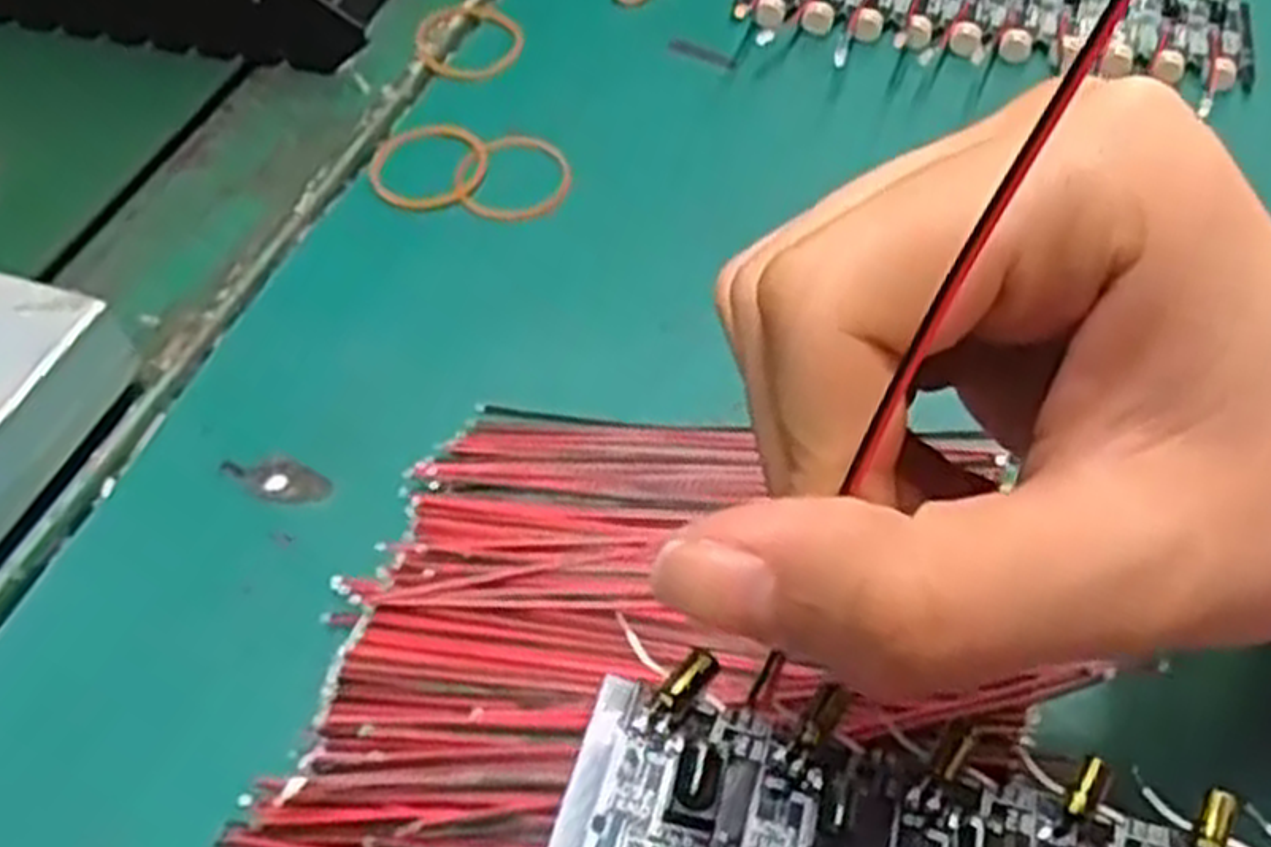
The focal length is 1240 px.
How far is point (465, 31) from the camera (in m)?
0.38
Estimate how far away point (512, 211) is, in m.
0.35
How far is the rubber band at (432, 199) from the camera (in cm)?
35.1
